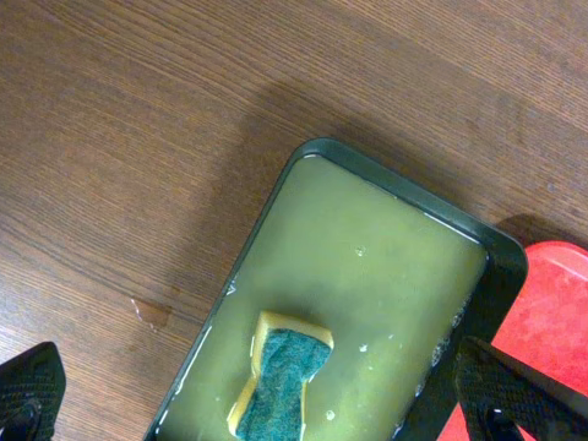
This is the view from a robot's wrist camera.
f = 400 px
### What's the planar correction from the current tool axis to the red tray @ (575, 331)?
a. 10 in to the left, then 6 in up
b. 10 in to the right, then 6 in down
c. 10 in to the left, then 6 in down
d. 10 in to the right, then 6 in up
b

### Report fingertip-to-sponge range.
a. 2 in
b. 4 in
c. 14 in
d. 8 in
d

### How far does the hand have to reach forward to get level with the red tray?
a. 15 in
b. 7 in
b

